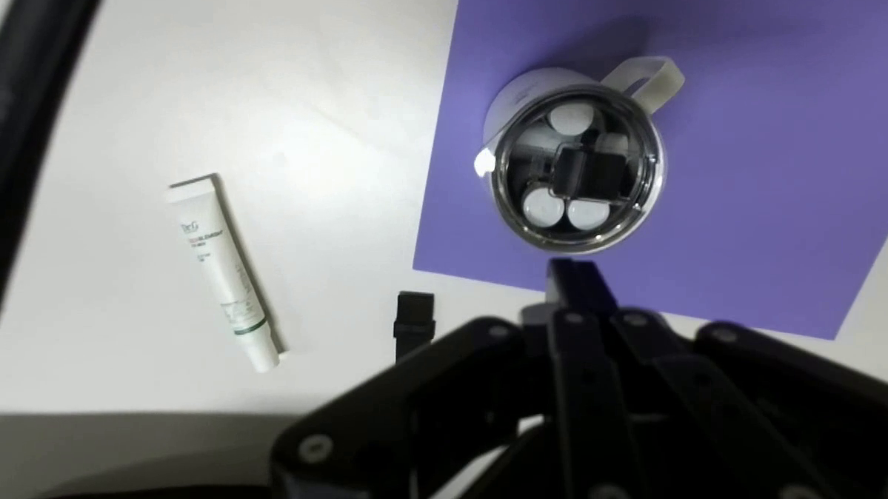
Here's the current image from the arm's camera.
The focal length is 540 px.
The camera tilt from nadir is 23 deg.
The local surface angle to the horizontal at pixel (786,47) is 0 deg.
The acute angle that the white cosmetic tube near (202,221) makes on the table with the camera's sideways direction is 69 deg.
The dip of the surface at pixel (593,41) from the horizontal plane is 0 deg.
